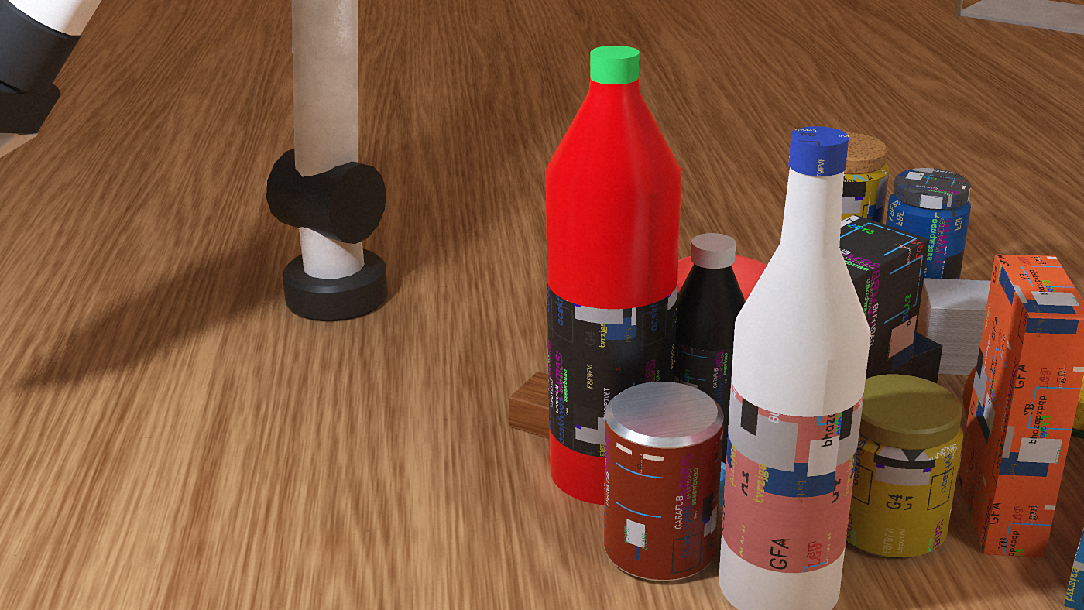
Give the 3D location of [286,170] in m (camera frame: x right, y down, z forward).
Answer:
(-0.226, -0.118, 1.093)

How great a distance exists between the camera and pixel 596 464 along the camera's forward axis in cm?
85.5

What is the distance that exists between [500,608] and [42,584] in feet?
0.98

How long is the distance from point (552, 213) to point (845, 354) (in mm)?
216

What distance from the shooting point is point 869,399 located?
31.37 inches

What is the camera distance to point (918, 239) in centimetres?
85.6

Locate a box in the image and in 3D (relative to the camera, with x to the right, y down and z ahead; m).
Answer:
(1023, 403), at (0.295, 0.061, 0.760)

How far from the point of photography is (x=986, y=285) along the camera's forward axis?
3.370 feet

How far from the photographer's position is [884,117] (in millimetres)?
1596

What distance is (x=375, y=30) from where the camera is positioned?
2017mm

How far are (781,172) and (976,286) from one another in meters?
0.44

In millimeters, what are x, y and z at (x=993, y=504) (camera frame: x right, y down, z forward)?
(290, 128, 796)

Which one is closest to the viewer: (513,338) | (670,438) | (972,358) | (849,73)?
(670,438)

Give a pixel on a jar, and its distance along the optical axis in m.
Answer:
(904, 467), 0.773 m

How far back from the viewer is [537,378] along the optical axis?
96.9cm

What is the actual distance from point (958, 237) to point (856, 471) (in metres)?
0.33

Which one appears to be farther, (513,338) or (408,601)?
(513,338)

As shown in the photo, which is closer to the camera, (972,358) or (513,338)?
(972,358)

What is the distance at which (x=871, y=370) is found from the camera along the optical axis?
86.2cm
